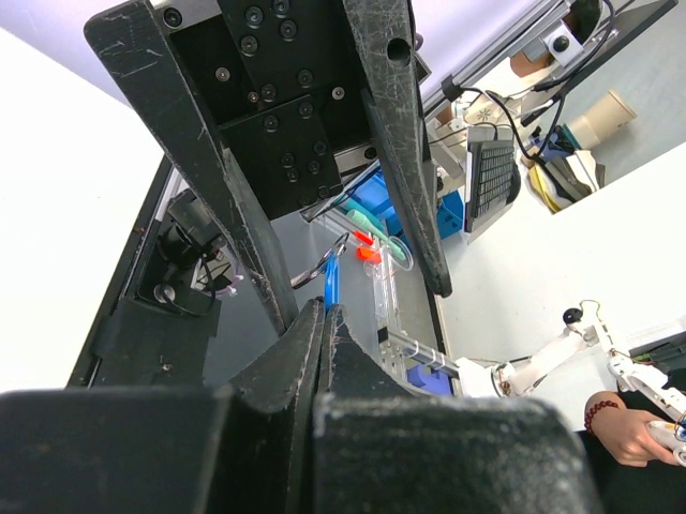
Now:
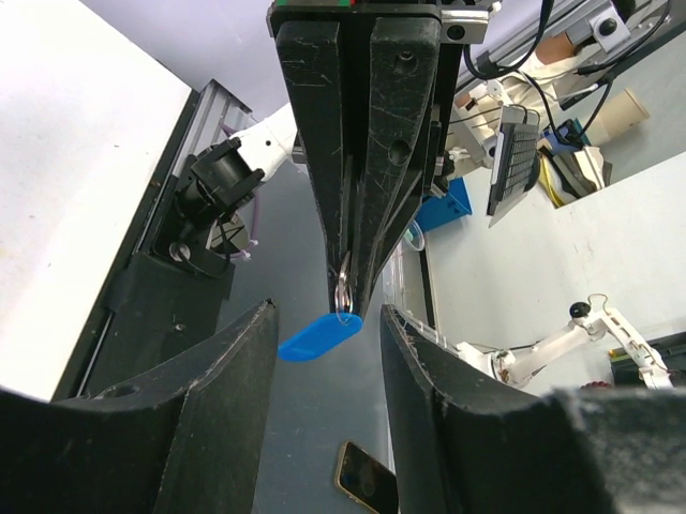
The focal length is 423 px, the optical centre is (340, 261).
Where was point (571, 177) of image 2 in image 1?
[565, 182]
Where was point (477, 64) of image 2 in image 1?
[442, 88]
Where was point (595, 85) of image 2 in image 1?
[550, 101]
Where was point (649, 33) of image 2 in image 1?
[596, 48]
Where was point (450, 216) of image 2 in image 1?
[450, 230]
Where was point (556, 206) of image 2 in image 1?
[553, 211]
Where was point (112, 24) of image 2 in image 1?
[92, 81]
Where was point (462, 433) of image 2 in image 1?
on the gripper
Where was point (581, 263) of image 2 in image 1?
[583, 267]
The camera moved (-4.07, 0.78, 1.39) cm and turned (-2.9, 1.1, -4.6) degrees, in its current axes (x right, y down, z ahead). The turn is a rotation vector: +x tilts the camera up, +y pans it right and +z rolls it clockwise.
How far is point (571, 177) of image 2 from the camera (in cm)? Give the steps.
Match in image 1: (565, 182)
Lens distortion: small
Corrected for the turn = (565, 182) rotated by (2.9, -1.1, 4.6) degrees = (563, 179)
Parallax in x = 563 - 571 = -8 px, too small to triangulate
Estimated depth ≈ 261.0 cm
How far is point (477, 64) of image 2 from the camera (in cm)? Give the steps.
Match in image 1: (442, 88)
Lens distortion: small
Corrected for the turn = (442, 88) rotated by (2.9, -1.1, 4.6) degrees = (450, 72)
Parallax in x = 450 - 477 = -27 px
Pixels from centre = 450 - 340 = 110 px
Depth = (focal length · move right - pixels from centre · move ahead) / parallax = (423 · (-4.07) - 110 · 1.39) / (-27) = (-1721.61 - 152.9) / (-27) = -1874.51 / (-27) = 69.4 cm
